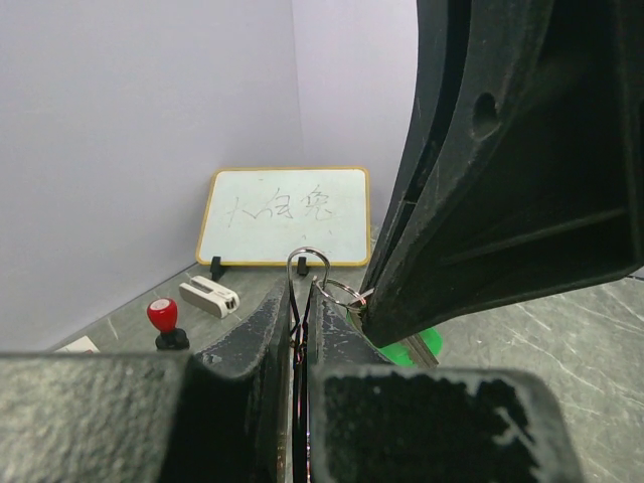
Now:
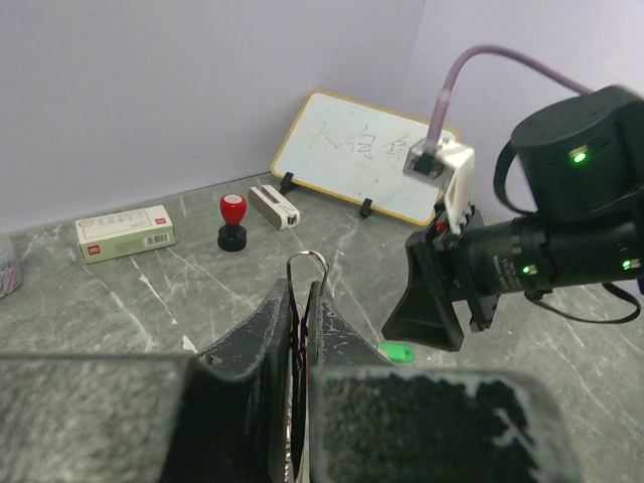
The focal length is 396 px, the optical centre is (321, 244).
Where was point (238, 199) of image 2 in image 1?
[166, 303]
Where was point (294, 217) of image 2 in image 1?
[232, 300]
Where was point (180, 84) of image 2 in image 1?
[74, 205]
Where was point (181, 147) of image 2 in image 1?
[94, 267]
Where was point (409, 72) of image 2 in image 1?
[303, 128]
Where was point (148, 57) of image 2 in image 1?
[29, 190]
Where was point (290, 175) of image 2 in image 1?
[217, 259]
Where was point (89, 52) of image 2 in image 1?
out of view
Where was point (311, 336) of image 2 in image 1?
on the gripper
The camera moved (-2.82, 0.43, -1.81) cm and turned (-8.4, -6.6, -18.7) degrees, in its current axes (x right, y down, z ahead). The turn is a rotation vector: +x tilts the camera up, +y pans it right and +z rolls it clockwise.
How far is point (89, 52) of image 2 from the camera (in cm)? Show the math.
Same point in image 1: out of view, so can't triangulate
Depth: about 49.2 cm
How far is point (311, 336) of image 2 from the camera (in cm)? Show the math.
Same point in image 1: it moves with the camera, so can't triangulate
Depth: about 9.2 cm
